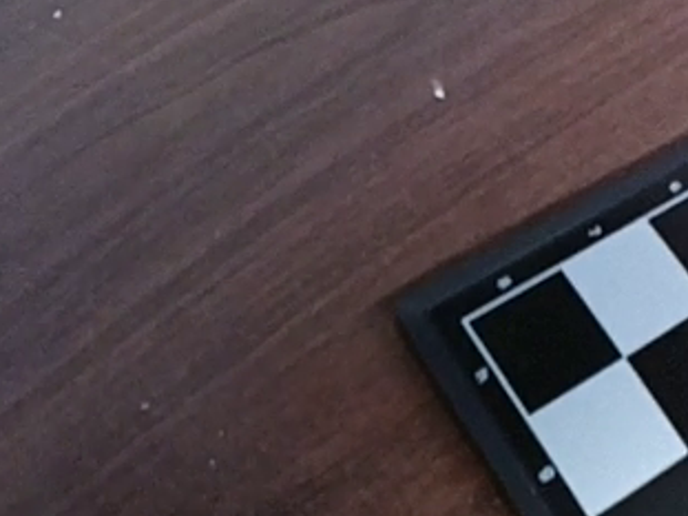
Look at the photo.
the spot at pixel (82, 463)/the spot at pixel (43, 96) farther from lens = The spot at pixel (43, 96).
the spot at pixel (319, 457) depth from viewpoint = 8.2 inches.
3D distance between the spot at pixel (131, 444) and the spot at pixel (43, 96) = 6.1 inches.
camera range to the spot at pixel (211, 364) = 8.9 inches.
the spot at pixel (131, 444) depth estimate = 8.6 inches.
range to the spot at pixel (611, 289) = 7.9 inches.
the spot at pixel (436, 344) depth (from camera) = 7.9 inches.
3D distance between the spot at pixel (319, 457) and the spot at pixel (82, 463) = 3.0 inches.
